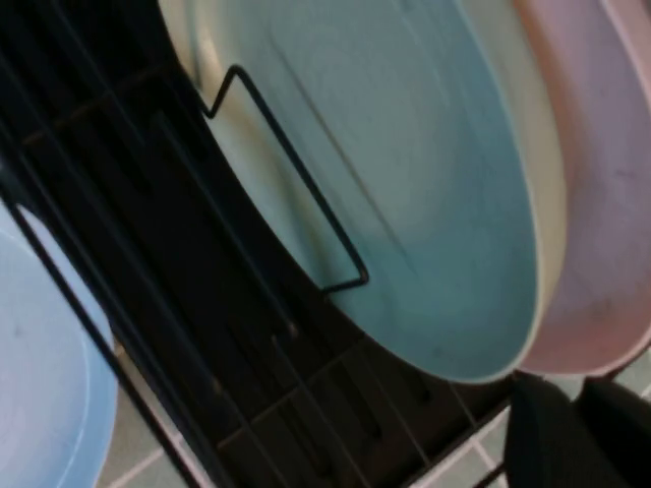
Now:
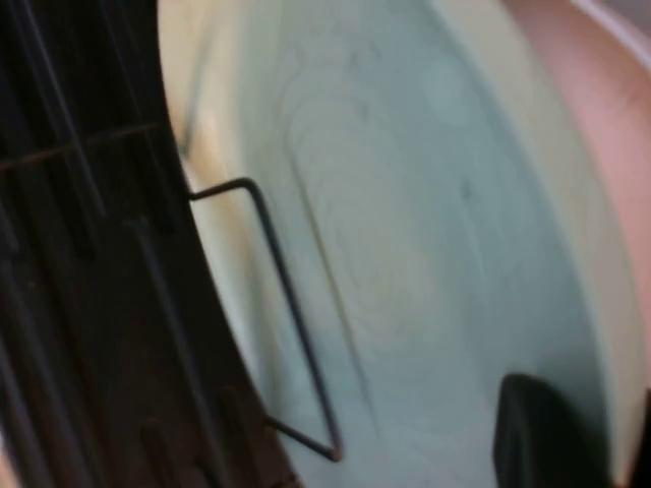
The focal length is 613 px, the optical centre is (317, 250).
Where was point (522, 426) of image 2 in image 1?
on the gripper
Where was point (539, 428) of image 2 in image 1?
on the gripper
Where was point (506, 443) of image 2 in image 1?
on the gripper
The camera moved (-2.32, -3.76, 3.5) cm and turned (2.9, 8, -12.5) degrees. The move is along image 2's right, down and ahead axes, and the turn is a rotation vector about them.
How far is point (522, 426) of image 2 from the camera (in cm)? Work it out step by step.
Same point in image 1: it moves with the camera, so can't triangulate
Depth ≈ 9.4 cm
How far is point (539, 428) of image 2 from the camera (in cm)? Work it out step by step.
Same point in image 1: it moves with the camera, so can't triangulate
Depth ≈ 9.2 cm
